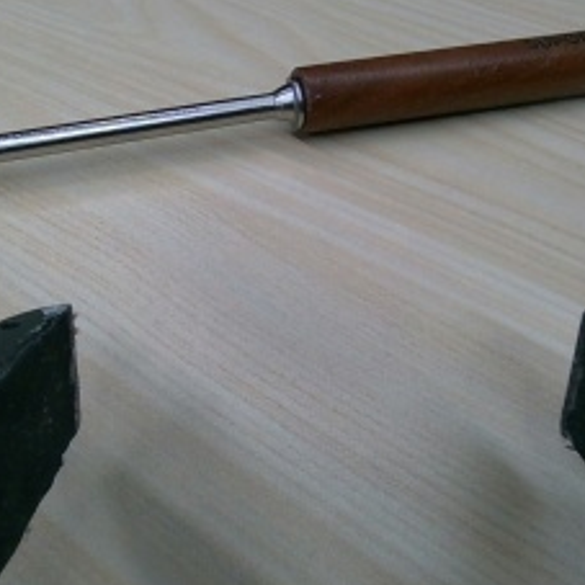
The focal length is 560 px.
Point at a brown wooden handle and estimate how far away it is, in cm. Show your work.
Pixel: (449, 81)
Edge pixels: (492, 46), (500, 104)
Apparent size = sqrt((500 - 492)**2 + (104 - 46)**2) = 59 px
Actual size ~ 1.6 cm
Distance = focal length * actual size / apparent size = 560 * 1.6 / 59 = 15.2 cm
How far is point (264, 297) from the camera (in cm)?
12.8
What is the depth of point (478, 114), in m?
0.164
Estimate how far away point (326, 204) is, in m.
0.144
